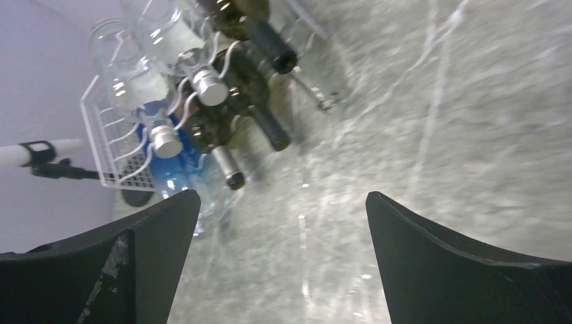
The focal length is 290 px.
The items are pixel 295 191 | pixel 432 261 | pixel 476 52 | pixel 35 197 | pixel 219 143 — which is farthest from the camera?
pixel 35 197

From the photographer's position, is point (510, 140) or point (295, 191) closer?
point (510, 140)

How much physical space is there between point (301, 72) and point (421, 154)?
0.194 metres

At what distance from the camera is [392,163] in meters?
0.360

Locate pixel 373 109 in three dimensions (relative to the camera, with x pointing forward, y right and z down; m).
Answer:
(0.385, 0.108, -0.067)

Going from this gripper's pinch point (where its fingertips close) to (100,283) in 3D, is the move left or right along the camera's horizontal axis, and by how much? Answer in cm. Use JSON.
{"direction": "left", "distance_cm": 4.4}

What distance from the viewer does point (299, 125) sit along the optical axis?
0.443 m

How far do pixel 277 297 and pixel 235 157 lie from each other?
0.230 meters

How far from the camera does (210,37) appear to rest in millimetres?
418

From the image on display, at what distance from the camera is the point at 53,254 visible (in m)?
0.069

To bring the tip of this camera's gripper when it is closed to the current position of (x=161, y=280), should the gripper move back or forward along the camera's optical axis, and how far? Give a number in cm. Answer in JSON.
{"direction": "back", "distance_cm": 3.8}

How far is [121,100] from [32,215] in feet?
1.231

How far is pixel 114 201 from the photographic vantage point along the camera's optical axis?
689 millimetres

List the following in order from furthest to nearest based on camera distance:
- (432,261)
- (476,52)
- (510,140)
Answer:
(476,52)
(510,140)
(432,261)

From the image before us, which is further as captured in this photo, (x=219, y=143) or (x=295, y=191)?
(x=219, y=143)

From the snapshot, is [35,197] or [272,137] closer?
[272,137]

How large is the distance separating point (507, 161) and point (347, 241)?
0.647ft

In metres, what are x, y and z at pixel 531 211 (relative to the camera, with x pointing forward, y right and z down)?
(0.281, 0.233, 0.049)

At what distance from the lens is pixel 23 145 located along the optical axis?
483 millimetres

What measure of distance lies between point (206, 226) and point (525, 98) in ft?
1.564

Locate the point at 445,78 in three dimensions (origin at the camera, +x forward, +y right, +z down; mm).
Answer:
(344, 183, -97)

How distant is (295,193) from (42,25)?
2.346ft

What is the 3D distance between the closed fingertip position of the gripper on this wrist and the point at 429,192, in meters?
0.245

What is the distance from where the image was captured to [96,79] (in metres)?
0.510

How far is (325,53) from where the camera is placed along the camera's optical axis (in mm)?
441

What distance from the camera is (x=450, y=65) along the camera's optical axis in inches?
13.51

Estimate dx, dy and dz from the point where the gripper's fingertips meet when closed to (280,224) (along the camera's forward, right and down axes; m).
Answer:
(0.281, -0.009, 0.075)
